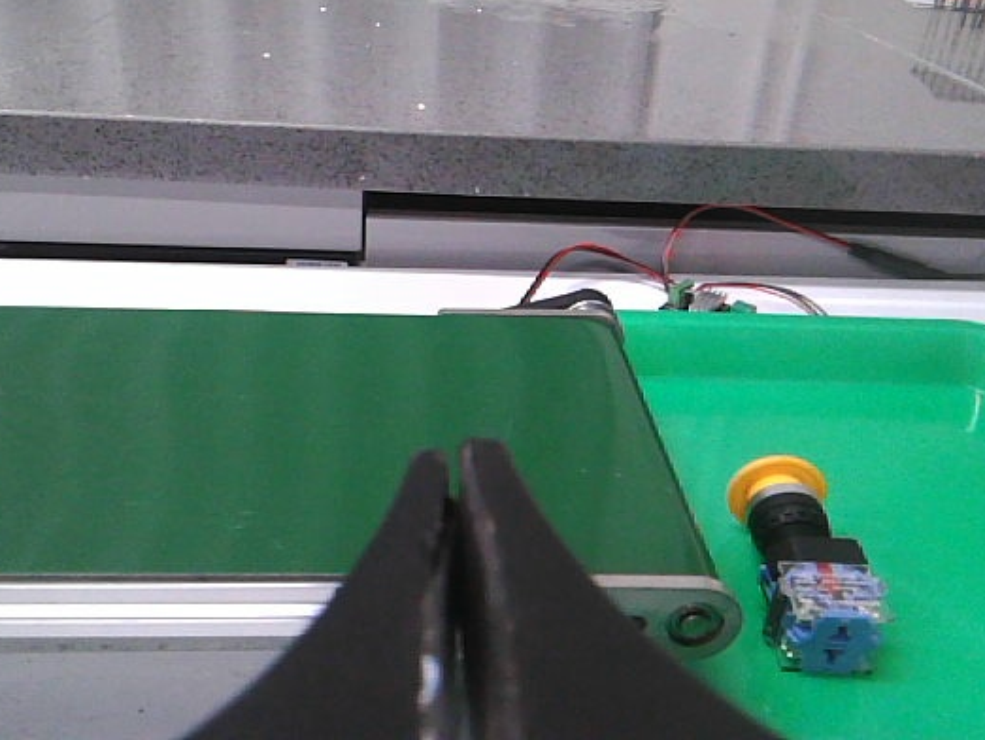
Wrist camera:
- closer to TCP (the bright green tray at (946, 403)/the green conveyor belt at (231, 421)): The green conveyor belt
- vertical aim offset for the button at (804, 559), gripper frame: 14 cm down
- the button at (804, 559) left or right of hand: Right
- the button at (804, 559) offset from the jaw tips along pointing direction: 17 cm
